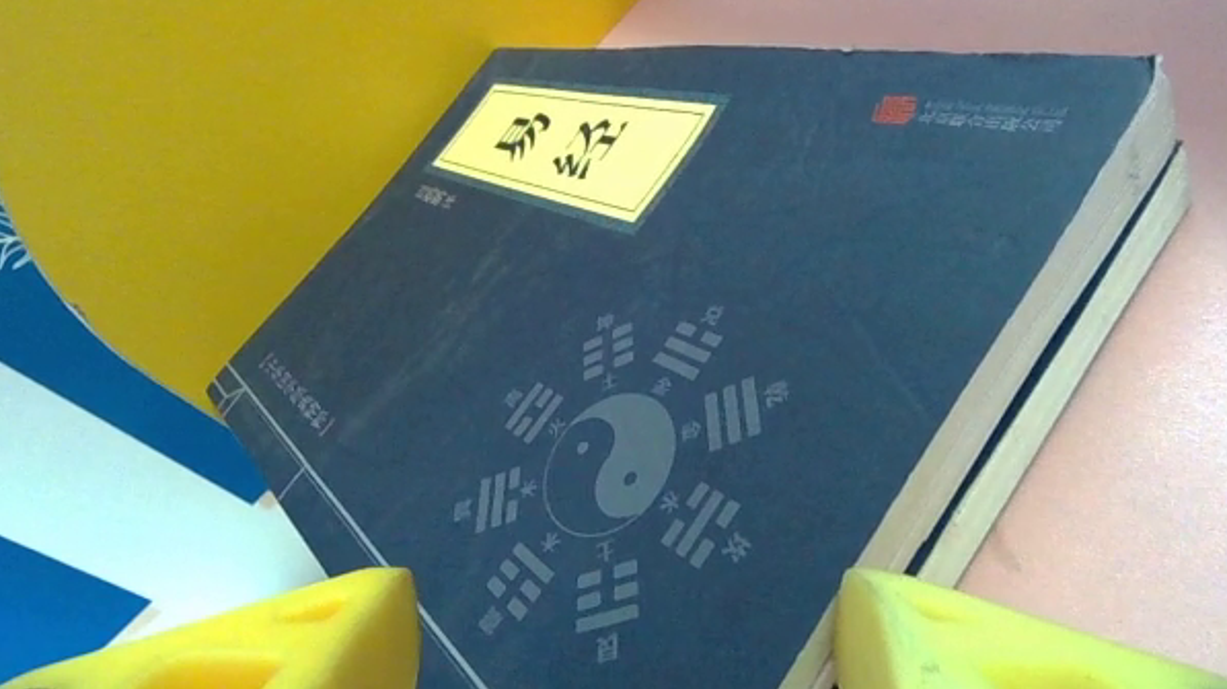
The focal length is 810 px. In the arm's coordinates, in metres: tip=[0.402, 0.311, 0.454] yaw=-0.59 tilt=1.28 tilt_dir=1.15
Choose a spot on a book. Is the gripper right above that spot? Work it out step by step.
Book: at (699, 330)
Where the gripper would land: (671, 641)
Error right in the image: about 0.009 m
Error up in the image: about 0.048 m
Image right, in the arm's axes = (cos(yaw), sin(yaw)) = (cos(-0.59), sin(-0.59)) = (0.831, -0.556)
Image up, in the arm's axes = (-sin(yaw), cos(yaw)) = (0.556, 0.831)
Move = error right * image right + error up * image up = 0.009 * (0.831, -0.556) + 0.048 * (0.556, 0.831) = (0.034, 0.035) m
New position = tip + move = (0.402, 0.311) + (0.034, 0.035) = (0.436, 0.346) m
Length of the move = sqrt(0.034^2 + 0.035^2) = 0.049 m
Lined up (within 0.02 m)? 0.049 >= 0.02, so no
